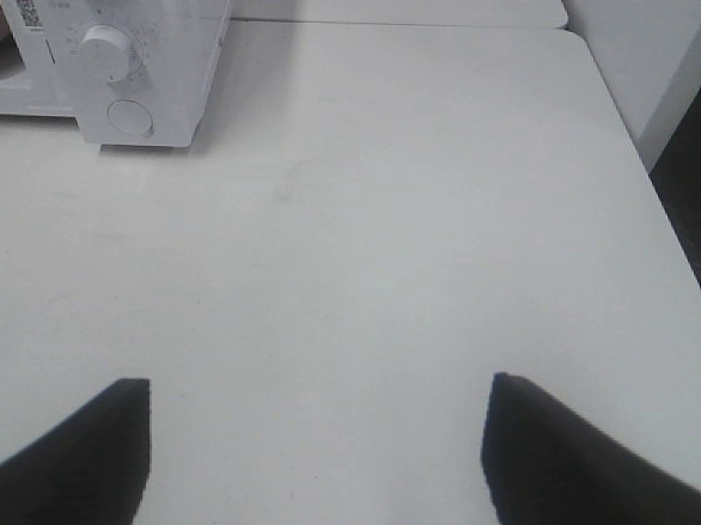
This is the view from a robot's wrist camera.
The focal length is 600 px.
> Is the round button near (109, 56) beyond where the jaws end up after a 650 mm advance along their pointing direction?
nope
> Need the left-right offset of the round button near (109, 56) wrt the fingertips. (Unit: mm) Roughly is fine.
143 mm left
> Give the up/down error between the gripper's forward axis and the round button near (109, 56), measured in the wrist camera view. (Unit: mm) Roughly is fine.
57 mm up
